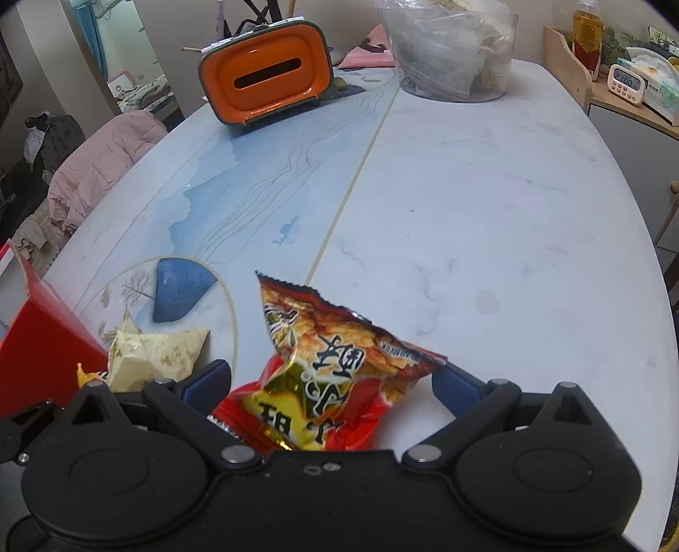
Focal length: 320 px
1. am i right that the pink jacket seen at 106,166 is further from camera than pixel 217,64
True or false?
true
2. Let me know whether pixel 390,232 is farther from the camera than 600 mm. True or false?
false
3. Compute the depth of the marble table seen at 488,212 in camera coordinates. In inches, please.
~9 in
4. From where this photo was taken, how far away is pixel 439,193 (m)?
~0.26 m
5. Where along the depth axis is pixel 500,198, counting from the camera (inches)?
~10 in
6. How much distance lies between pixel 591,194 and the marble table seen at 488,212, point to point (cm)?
~13 cm
